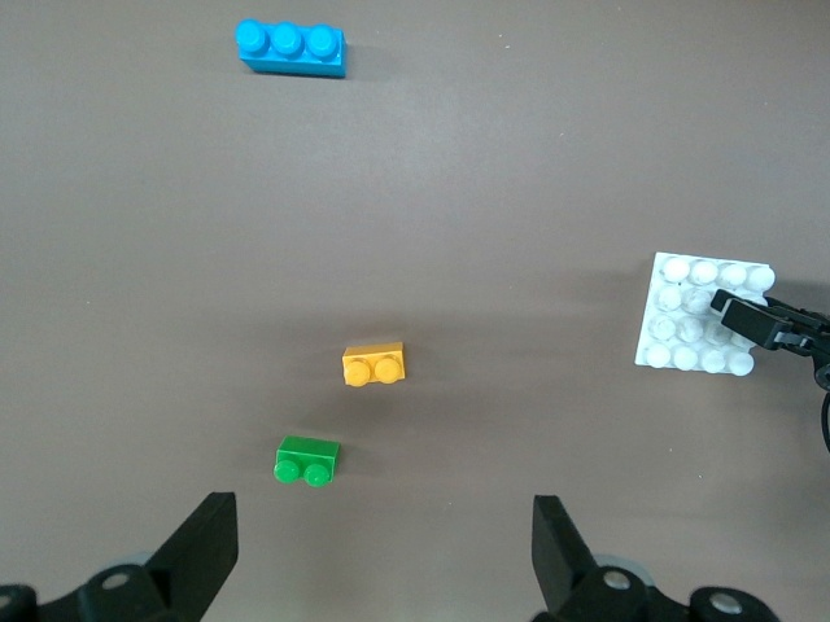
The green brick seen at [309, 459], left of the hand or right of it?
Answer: left
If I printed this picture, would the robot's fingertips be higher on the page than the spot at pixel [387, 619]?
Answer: yes
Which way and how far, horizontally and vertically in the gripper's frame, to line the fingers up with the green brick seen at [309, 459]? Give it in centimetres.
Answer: left 11, down 12
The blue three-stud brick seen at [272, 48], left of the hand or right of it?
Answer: left
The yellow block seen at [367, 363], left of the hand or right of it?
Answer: left
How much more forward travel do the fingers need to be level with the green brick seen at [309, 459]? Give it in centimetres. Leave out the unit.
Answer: 36
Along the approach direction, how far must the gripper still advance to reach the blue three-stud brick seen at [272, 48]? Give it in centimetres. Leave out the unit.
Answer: 32
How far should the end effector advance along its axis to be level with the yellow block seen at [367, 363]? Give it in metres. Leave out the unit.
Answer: 0.34
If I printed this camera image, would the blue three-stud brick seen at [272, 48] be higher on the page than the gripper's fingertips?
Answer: yes
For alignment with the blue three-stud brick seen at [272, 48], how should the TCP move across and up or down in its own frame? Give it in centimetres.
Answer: left 12, up 28
